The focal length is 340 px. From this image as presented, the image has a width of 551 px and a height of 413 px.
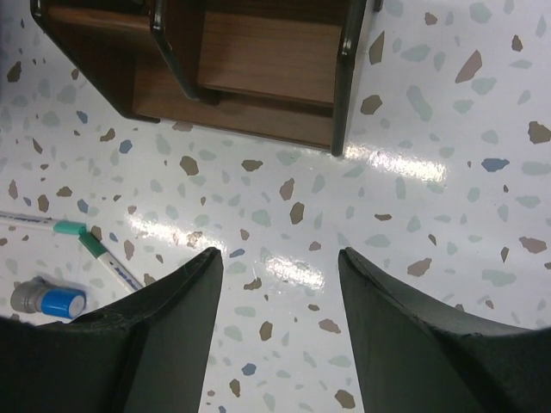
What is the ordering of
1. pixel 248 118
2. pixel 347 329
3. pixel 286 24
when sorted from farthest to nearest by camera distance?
pixel 347 329, pixel 248 118, pixel 286 24

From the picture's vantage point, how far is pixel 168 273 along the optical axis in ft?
1.121

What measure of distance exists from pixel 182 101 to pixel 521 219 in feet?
0.951

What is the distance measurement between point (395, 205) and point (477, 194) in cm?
6.5

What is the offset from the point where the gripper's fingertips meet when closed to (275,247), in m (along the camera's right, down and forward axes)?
(-0.005, 0.015, 0.167)

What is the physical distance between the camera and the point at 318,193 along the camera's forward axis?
0.992 feet

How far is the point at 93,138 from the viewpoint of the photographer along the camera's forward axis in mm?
341

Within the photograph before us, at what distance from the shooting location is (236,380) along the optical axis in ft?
1.116

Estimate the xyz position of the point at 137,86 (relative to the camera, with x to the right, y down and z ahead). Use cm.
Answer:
(-11.9, -10.3, 27.5)

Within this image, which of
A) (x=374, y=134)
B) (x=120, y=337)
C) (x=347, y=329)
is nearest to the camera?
(x=120, y=337)

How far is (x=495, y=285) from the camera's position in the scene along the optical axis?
0.281 meters

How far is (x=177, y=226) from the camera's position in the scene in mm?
334

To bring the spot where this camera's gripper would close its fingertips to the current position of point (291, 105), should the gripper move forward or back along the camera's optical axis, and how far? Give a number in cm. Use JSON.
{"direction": "forward", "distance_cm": 10.3}

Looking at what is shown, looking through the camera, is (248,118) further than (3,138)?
No

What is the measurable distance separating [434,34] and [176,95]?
0.697ft

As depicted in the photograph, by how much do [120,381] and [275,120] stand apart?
0.222m

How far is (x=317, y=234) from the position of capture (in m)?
0.307

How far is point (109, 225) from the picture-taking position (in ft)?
1.145

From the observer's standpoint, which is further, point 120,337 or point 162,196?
point 162,196

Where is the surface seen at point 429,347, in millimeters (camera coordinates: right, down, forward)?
(25, 23, 57)

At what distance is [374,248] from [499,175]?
116 millimetres

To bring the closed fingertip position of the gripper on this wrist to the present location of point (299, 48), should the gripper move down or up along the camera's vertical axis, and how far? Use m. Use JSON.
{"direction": "up", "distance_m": 0.118}

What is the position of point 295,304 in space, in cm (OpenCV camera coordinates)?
(1.3, 8.7, 31.8)

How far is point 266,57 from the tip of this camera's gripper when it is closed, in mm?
131

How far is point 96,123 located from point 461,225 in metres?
0.356

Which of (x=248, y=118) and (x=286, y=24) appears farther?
(x=248, y=118)

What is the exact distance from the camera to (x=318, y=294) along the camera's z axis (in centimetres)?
31.3
